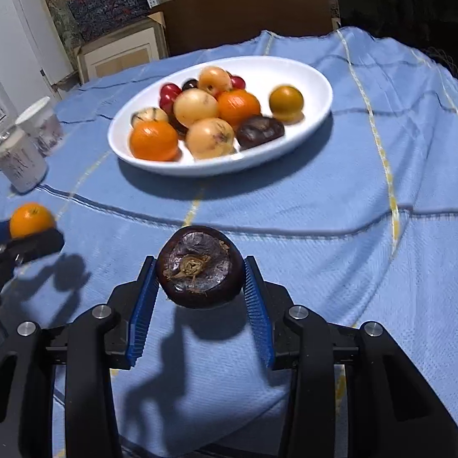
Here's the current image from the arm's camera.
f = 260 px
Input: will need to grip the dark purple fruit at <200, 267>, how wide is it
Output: 1.5in
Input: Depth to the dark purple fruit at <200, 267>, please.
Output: 4.3in
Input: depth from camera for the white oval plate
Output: 12.8in
